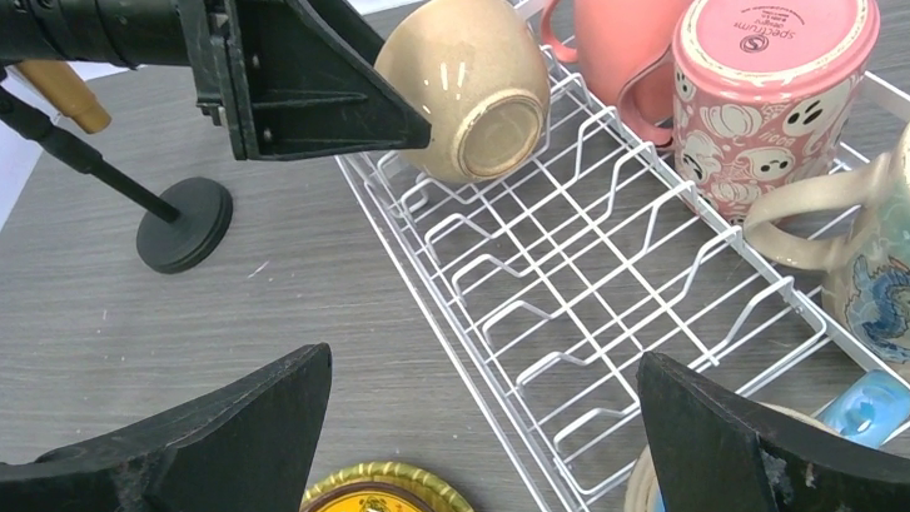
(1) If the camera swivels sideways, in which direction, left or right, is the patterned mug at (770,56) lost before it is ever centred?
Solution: Left
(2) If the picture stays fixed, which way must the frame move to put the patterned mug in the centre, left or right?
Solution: Right
